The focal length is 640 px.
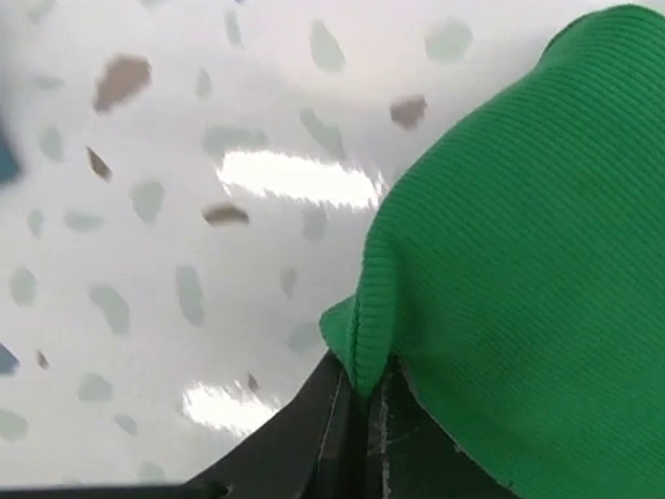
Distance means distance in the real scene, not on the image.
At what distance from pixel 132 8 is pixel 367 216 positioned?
0.324 feet

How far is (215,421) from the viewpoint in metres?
0.209

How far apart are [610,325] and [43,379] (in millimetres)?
181

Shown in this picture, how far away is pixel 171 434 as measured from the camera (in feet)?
0.699

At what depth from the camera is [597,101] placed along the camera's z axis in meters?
0.124

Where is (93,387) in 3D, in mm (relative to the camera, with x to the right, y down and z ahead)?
(-78, 46, 218)

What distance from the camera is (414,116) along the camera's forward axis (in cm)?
18.9

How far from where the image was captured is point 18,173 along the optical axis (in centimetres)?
21.9

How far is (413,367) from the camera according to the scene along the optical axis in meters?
0.147

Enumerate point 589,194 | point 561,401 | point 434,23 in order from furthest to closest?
point 434,23, point 561,401, point 589,194

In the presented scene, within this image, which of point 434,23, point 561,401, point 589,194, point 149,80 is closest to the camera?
point 589,194

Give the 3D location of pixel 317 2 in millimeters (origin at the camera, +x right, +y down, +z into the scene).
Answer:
(-4, -74, 193)

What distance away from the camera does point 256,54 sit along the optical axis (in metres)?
0.199

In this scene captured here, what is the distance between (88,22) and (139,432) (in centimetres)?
13.3

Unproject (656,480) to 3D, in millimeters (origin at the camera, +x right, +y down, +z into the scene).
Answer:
(90, 64, 167)

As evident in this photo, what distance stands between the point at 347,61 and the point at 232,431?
0.400 ft

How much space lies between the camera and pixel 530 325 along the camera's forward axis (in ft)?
0.486

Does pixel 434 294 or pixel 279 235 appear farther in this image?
pixel 279 235

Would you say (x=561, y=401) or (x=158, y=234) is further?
(x=158, y=234)

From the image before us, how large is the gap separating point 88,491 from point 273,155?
0.169m

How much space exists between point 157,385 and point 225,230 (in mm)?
56

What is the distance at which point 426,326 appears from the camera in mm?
145

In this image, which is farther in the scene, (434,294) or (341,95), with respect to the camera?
(341,95)
